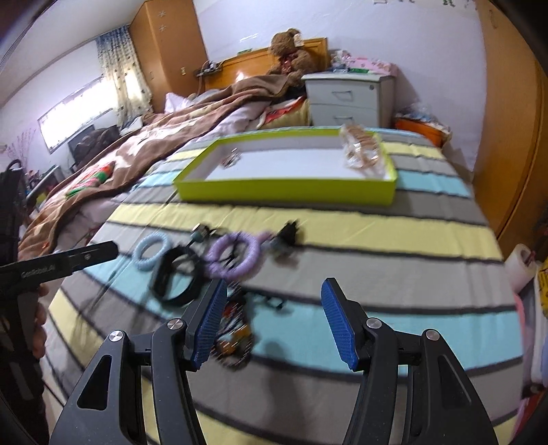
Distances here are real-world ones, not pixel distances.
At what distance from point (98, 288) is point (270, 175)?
0.276 m

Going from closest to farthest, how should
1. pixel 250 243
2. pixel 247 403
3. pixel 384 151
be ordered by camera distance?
pixel 247 403 < pixel 250 243 < pixel 384 151

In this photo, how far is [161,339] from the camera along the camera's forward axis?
0.063m

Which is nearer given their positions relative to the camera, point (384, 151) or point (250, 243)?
point (250, 243)

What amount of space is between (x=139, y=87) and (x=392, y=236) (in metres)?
2.993

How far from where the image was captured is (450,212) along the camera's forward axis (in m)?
0.174

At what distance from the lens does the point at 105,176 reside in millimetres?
683

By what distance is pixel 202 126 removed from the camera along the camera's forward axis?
855mm

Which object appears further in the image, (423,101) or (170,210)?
(423,101)

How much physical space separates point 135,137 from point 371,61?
1.614m

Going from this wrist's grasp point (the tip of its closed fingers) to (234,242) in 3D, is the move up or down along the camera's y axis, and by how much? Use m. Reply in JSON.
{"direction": "up", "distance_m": 0.025}

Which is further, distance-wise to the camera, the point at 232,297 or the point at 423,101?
the point at 423,101

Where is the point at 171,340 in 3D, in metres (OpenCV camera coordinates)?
(-0.037, 0.041, 0.064)

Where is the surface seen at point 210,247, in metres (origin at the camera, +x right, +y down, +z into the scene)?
(-0.062, 0.017, 0.206)

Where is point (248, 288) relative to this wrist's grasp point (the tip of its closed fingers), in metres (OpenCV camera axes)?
(-0.021, 0.010, 0.037)

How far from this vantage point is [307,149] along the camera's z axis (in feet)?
1.060

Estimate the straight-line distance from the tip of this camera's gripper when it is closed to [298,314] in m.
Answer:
0.032

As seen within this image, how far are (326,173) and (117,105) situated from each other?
2834mm

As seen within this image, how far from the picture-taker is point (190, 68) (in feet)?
5.331

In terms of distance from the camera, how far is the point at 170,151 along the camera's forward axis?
65.1 centimetres

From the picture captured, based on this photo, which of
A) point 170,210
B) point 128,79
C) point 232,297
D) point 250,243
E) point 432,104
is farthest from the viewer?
point 128,79

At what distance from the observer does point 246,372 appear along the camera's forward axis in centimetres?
11.6

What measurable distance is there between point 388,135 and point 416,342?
1.278ft

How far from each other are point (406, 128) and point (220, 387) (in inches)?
50.06

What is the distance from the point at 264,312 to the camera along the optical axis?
148 mm

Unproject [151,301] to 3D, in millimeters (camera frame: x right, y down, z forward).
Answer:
(-115, 67, 169)

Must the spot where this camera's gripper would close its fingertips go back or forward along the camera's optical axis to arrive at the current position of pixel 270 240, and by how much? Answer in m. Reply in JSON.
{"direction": "forward", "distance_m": 0.049}
